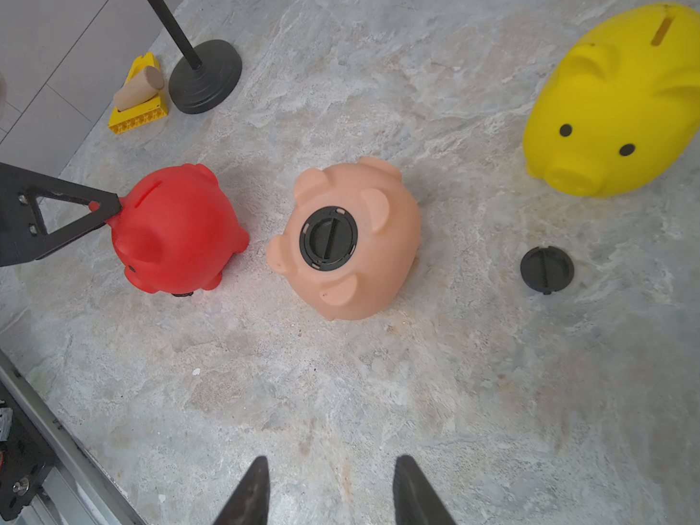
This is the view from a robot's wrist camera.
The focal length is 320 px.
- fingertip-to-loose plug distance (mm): 250
